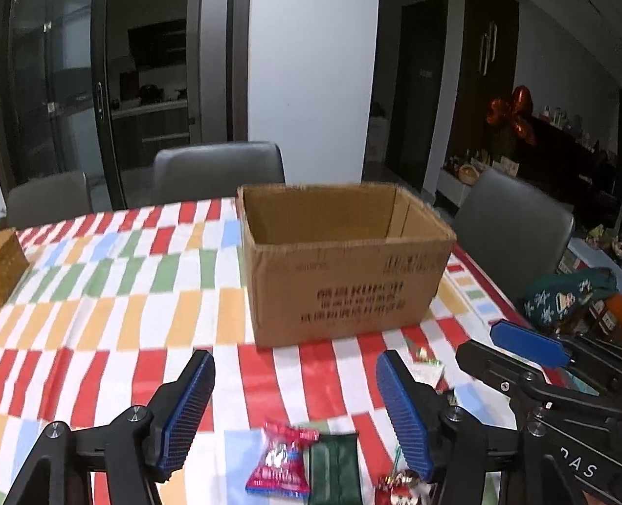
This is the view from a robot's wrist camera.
Pixel column 470, row 302 has a depth from the camera of 453 mm.
Behind pixel column 203, row 483, at a greater camera distance, sits pixel column 489, row 310, by 231 mm.
Pixel column 288, row 124 sits 1353 mm from the camera.
The vector from pixel column 353, row 440 to pixel column 489, row 310 has a length of 331 mm.
Straight-line distance, pixel column 470, row 302 to pixel column 288, row 124: 1196 mm.
Relative to the camera, pixel column 353, row 440 sits at a depth of 251 mm.
Along the camera's viewing axis, pixel column 328, row 318 is 341 mm out.
From the lens, pixel column 207, row 189 is about 778 mm away.
